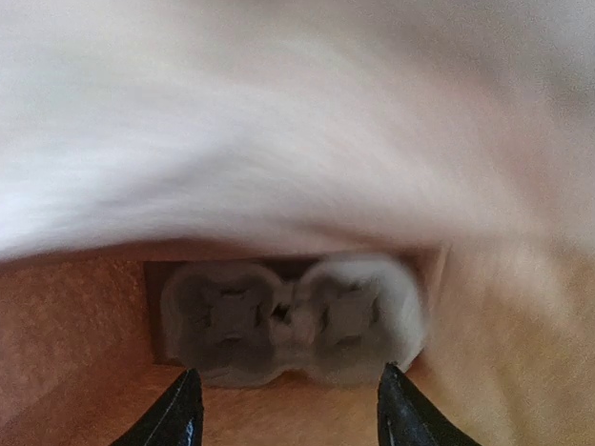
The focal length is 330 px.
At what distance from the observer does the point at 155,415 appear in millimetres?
65

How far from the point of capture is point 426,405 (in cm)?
7.0

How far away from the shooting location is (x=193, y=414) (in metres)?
0.081

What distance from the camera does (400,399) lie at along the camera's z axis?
0.076 meters

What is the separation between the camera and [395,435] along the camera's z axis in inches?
3.08

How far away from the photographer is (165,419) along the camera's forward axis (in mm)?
64

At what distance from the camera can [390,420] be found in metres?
0.082
